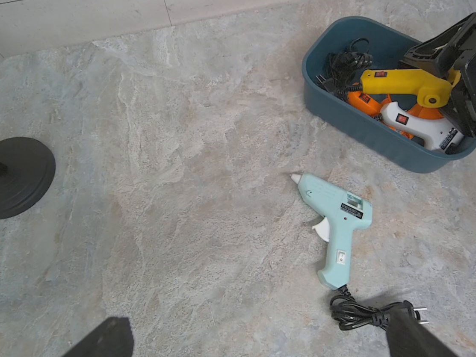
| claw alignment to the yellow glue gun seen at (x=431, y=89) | Right 20.5 cm and up 0.6 cm. |
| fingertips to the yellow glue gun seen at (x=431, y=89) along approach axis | 28.4 cm. |
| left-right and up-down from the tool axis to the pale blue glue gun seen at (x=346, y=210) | Right 10.3 cm and down 11.9 cm. |
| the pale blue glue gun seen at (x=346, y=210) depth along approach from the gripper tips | 22.6 cm. |
